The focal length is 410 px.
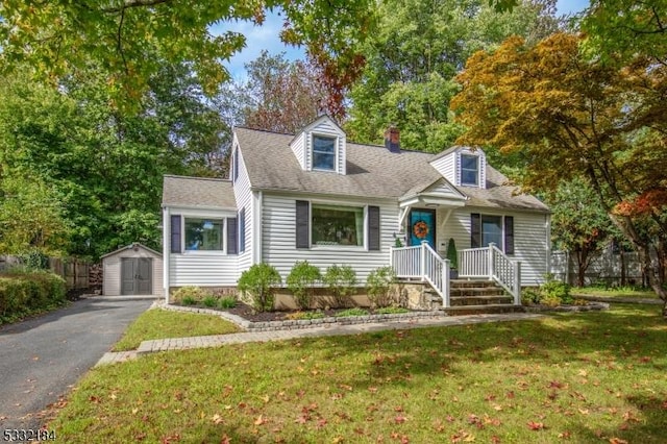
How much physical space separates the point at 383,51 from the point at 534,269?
1742cm

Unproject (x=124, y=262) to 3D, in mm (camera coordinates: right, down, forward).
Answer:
(-10198, 1958, 20203)

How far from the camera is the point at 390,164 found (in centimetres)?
1551

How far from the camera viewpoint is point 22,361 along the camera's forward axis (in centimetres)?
670

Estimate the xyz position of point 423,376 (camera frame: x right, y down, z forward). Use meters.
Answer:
(1.17, 2.01, 5.36)

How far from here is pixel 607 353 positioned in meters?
6.57

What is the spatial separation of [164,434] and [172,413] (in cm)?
47

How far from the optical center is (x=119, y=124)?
24859mm

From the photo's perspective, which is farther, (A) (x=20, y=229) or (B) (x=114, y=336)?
(A) (x=20, y=229)

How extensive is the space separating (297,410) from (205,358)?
2.57 metres

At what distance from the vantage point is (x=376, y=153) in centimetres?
1593

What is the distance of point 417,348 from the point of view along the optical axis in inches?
270

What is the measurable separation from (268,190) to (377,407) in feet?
27.0

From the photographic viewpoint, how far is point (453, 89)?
23578 millimetres

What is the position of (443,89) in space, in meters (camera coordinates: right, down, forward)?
(6.28, -7.59, 23.64)

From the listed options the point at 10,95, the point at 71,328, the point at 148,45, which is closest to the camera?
the point at 148,45

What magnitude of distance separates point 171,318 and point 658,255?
19.5 metres

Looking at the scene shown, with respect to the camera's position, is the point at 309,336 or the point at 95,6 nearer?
the point at 95,6

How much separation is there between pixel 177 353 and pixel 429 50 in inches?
941

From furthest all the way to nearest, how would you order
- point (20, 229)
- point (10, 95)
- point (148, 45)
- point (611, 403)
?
1. point (10, 95)
2. point (20, 229)
3. point (148, 45)
4. point (611, 403)

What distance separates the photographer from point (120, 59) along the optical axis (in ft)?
19.0

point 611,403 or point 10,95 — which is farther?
point 10,95

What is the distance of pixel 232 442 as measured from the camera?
11.9 ft
